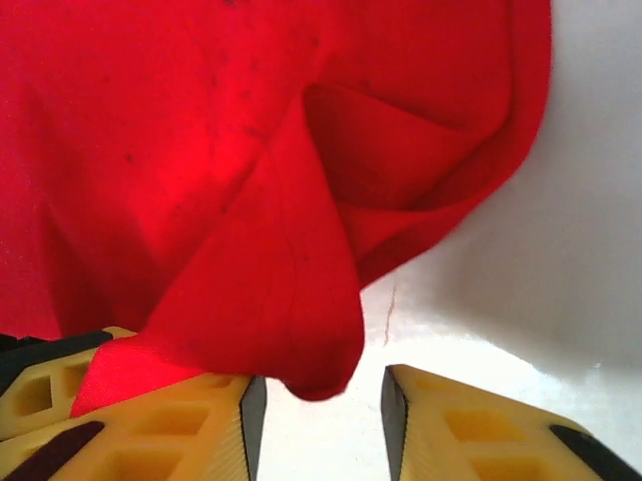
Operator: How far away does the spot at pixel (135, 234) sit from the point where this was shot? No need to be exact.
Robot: The camera is 0.14 m from the spot at pixel (135, 234).
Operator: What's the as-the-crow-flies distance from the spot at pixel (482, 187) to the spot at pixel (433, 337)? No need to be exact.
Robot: Just about 0.05 m.
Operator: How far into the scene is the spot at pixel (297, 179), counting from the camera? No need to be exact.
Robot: 0.09 m from the camera.
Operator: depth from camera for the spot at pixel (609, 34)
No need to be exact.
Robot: It's roughly 0.07 m from the lens.
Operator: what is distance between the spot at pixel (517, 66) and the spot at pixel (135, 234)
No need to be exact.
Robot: Around 0.13 m.
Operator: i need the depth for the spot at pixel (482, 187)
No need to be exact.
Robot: Roughly 0.08 m.
